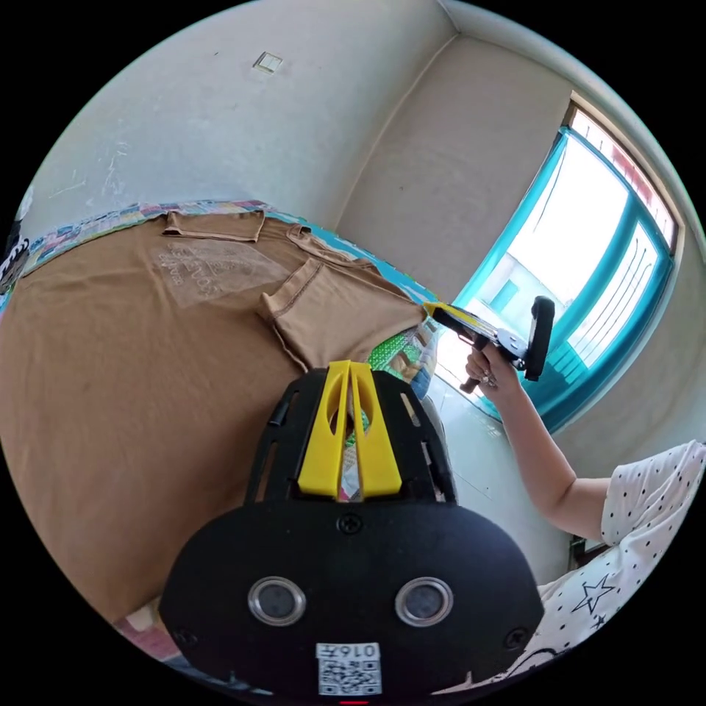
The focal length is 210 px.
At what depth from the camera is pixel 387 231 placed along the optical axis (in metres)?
1.30

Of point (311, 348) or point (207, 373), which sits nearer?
point (207, 373)

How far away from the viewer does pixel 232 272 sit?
0.851ft

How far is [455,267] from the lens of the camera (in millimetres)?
1210

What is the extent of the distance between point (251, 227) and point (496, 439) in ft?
7.06

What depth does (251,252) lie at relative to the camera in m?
0.33

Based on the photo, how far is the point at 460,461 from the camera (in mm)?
1179

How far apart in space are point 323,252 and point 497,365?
16.84 inches

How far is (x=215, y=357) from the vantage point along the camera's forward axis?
16.4 centimetres

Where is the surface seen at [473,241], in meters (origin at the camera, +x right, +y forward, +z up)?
(0.768, 1.076, 0.767)

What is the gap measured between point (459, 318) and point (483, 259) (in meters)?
1.24

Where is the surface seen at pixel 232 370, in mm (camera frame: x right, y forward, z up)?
(-107, 164, -9)

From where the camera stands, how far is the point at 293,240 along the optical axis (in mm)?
433

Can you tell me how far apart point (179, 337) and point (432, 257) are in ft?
4.80

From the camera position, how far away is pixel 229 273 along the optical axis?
0.26 m

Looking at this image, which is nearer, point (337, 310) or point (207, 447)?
point (207, 447)

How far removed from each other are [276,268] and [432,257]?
126.7 cm

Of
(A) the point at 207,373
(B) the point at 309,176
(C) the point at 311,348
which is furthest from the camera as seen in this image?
(B) the point at 309,176

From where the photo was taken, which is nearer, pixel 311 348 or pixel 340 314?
pixel 311 348

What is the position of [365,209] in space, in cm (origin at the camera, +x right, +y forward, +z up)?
(8.2, 128.3, 110.4)

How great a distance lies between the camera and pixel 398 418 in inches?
3.30

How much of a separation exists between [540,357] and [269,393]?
0.34m

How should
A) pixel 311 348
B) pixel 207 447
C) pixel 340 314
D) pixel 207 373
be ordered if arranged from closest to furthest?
pixel 207 447
pixel 207 373
pixel 311 348
pixel 340 314
